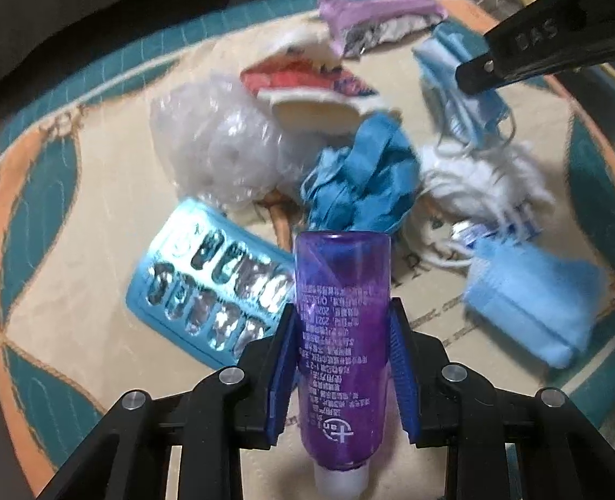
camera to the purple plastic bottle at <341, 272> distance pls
I'd estimate 10.2 cm.

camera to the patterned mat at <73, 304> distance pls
I'd estimate 16.0 cm.

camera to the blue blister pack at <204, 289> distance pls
I'd estimate 15.3 cm.

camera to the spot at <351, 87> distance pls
I'd estimate 18.9 cm.

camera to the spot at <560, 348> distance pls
I'd estimate 11.7 cm.

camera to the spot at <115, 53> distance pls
I'd estimate 22.0 cm.

